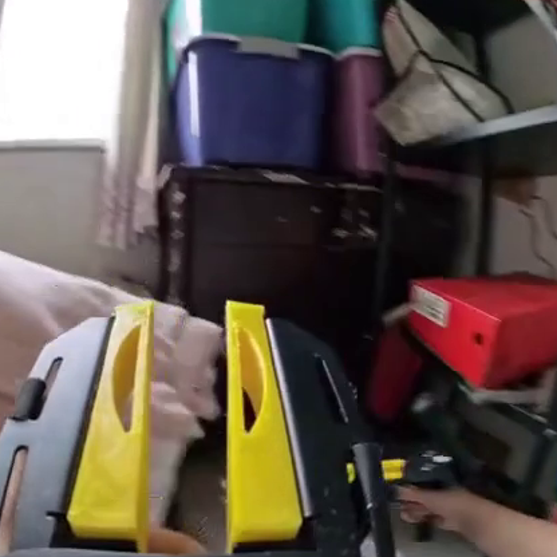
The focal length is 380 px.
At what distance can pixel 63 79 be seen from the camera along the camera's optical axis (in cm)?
185.6

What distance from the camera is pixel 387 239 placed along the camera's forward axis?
124.2 cm

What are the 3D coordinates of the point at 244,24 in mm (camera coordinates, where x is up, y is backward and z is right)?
(910, -1180, -77)

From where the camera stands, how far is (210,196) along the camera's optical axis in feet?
3.76

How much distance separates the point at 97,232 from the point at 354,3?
1.60 meters

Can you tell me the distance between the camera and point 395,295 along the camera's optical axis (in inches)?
51.10

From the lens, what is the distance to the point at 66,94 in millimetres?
1875

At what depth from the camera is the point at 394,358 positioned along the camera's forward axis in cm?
114.8

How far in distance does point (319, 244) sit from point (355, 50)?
2.322 ft

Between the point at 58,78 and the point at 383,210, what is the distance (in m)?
2.04

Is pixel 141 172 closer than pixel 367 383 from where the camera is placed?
No

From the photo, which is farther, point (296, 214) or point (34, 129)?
point (34, 129)

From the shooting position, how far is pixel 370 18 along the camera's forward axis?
118.1 cm

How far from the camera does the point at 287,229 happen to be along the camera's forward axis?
123.4 centimetres

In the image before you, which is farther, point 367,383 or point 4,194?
point 4,194

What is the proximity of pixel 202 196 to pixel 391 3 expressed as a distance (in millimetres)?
978

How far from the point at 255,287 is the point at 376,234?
46.6 centimetres

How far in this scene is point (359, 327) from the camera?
1355 mm

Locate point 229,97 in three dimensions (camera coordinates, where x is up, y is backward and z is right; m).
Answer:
(0.606, -1.169, -0.140)

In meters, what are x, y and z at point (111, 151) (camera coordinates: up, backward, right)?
(0.631, -1.638, -0.784)

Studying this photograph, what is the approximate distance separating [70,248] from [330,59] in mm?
1549
